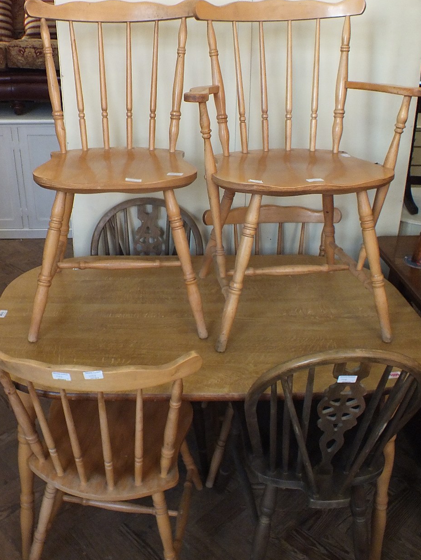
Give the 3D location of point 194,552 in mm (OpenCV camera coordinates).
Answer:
(-40, 689, 1283)

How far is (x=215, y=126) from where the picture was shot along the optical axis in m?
1.77

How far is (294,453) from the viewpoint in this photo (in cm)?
111

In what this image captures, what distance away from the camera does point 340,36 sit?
1.66m

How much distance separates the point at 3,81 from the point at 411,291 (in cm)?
254

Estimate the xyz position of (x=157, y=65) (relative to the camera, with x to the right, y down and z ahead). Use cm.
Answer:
(-16, -63, 148)

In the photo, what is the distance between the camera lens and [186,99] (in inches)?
47.3

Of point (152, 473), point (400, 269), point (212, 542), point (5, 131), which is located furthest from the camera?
point (5, 131)

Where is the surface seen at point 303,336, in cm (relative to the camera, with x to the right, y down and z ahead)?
(24, 15, 132)

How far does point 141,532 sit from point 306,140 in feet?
4.41

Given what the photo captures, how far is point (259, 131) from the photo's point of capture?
1.76m

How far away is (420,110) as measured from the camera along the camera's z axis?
3020 millimetres

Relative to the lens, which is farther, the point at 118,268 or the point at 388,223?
the point at 388,223

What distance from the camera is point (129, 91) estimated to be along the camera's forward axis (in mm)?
1491

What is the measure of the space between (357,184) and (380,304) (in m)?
0.32

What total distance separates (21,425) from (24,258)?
195 cm

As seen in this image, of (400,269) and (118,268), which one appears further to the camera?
(400,269)

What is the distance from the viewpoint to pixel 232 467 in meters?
1.53

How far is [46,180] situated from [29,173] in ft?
6.14

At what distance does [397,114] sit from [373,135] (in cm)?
10

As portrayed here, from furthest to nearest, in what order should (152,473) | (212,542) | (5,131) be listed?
1. (5,131)
2. (212,542)
3. (152,473)

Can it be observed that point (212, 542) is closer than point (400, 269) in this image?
Yes

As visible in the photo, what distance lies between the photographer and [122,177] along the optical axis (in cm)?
121
